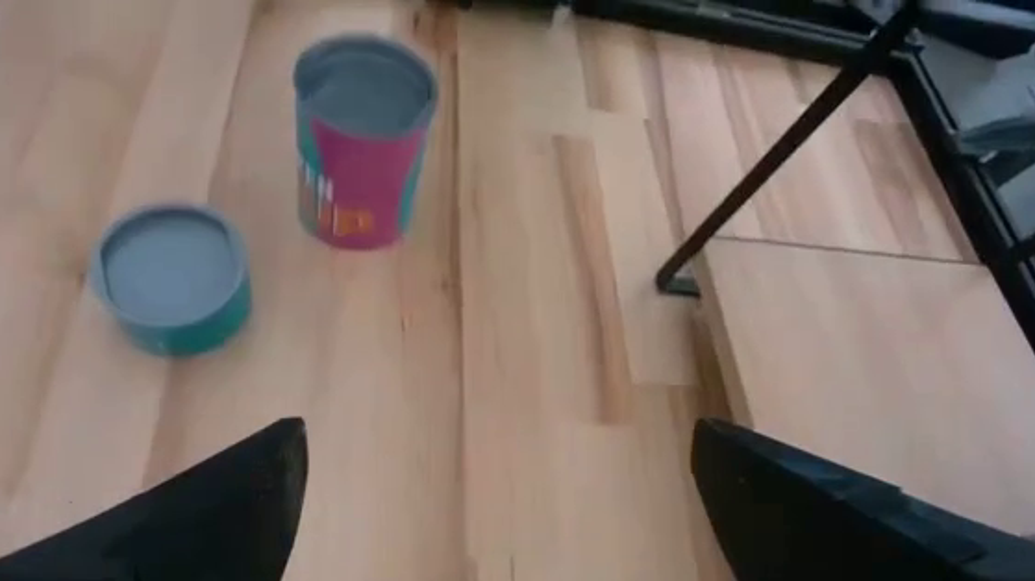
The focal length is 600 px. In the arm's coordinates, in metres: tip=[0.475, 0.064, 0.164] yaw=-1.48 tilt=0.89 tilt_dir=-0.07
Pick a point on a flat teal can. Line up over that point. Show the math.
Flat teal can: pixel (176, 278)
Going straight down, the gripper lands at: (400, 574)
Error right in the picture ≈ -0.109 m
Error up in the picture ≈ 0.115 m
Picture right, in the arm's axes = (cos(yaw), sin(yaw)) = (cos(-1.48), sin(-1.48)) = (0.091, -0.996)
Picture up, in the arm's axes = (-sin(yaw), cos(yaw)) = (0.996, 0.091)
Move = error right * picture right + error up * picture up = -0.109 * (0.091, -0.996) + 0.115 * (0.996, 0.091) = (0.105, 0.119) m
New position = tip + move = (0.475, 0.064) + (0.105, 0.119) = (0.580, 0.183) m
Length of the move = sqrt(0.105^2 + 0.119^2) = 0.159 m
Lined up before the move (within 0.02 m)? 0.159 >= 0.02, so no
